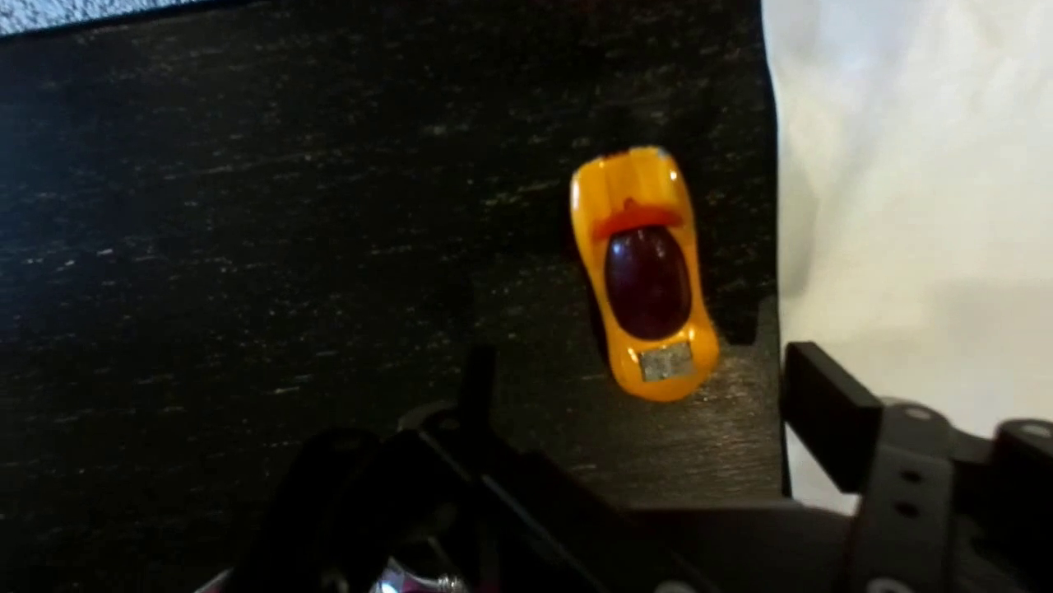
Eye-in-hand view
[request] Would you mind estimating how wide the small toy car is? A rough figure will do.
[reply] 28 mm
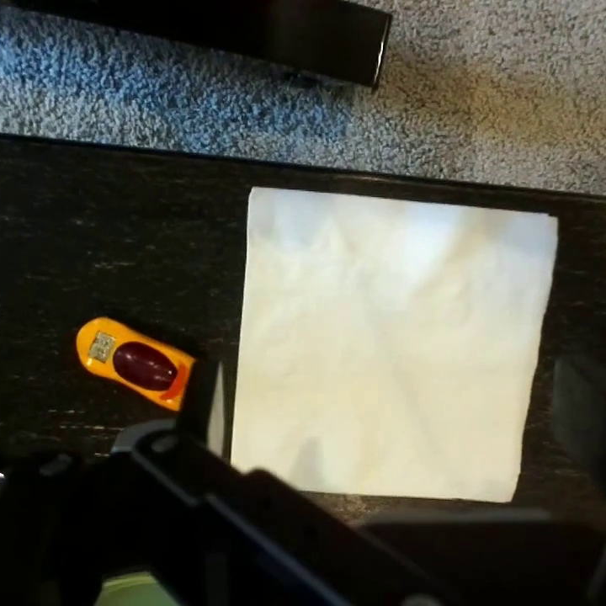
[request] Would you mind estimating how wide the white napkin is? A rough figure will do.
[reply] 164 mm
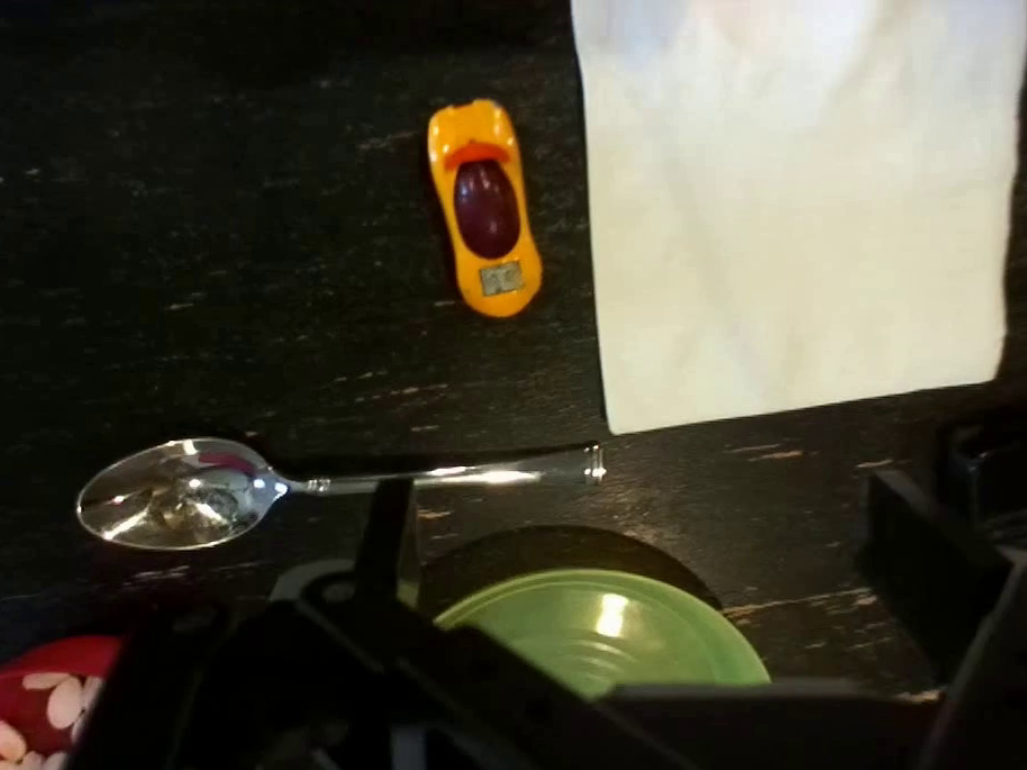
[request] Would you mind estimating how wide the yellow toy car is? A rough figure will do.
[reply] 28 mm
